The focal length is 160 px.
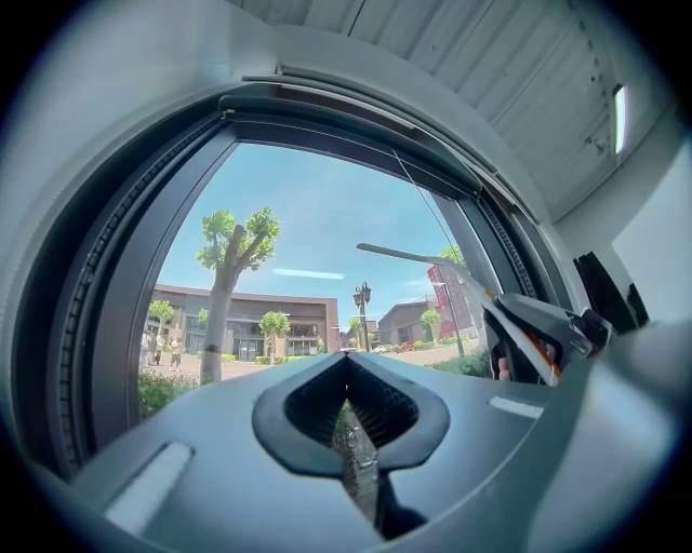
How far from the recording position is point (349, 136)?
295 millimetres

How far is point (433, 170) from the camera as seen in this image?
375mm

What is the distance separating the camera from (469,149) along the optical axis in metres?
0.858

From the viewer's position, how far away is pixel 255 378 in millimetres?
64

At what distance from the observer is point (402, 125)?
2.547ft

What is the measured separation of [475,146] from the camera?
33.59 inches

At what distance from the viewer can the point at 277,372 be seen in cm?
7.1

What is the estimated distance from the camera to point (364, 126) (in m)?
0.300

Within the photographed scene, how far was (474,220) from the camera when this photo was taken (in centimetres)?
46.4
